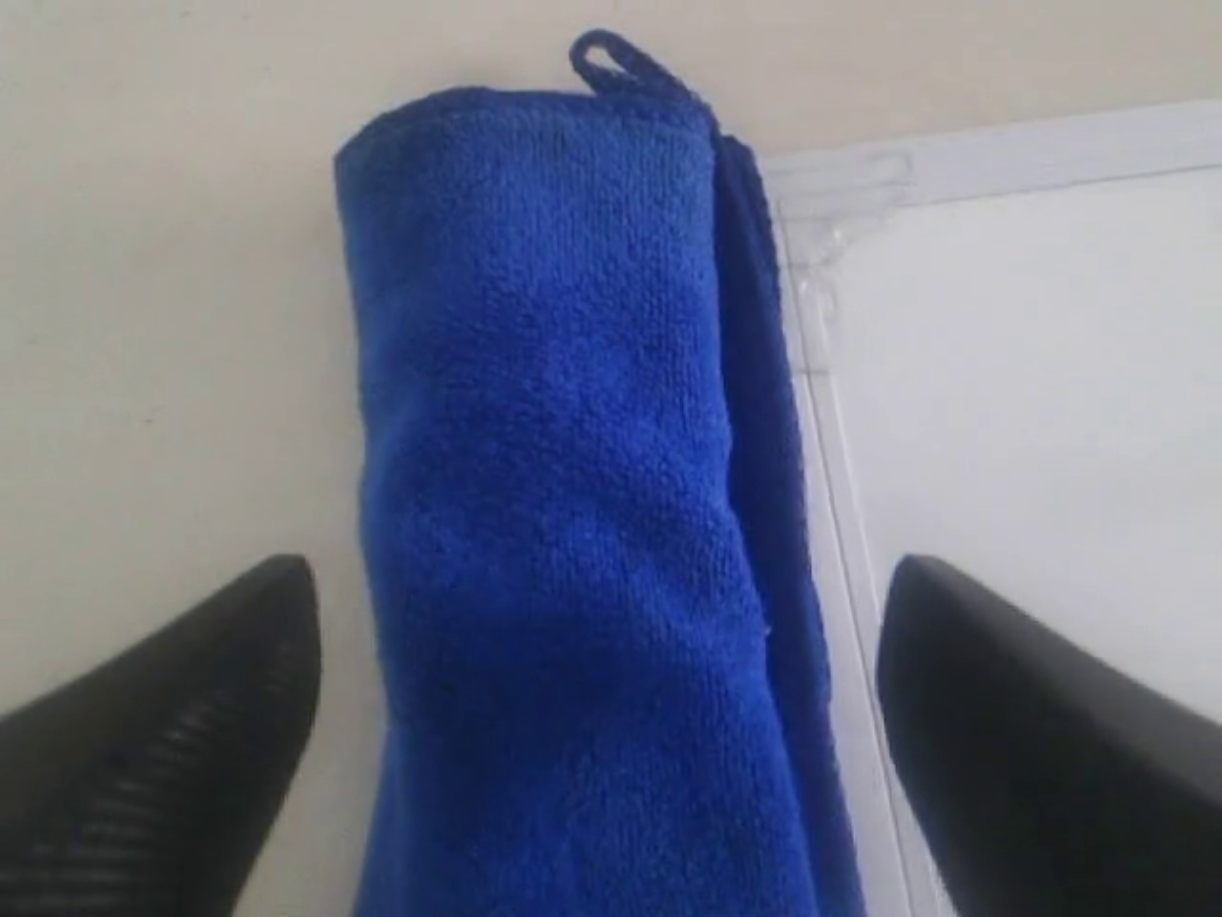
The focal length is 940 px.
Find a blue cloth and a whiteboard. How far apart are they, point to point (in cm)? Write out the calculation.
Blue cloth: pixel (579, 581), depth ≈ 13.2 cm
Whiteboard: pixel (1003, 291), depth ≈ 18.9 cm
Difference across the image ≈ 9.6 cm
Depth difference = 18.9 - 13.2 = 5.7 cm
Straight-line distance = sqrt(difference across the image^2 + depth difference^2) = sqrt(9.6^2 + 5.7^2) = 11.2 cm
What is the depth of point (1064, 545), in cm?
17.7
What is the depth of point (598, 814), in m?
0.126
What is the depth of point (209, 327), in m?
0.191
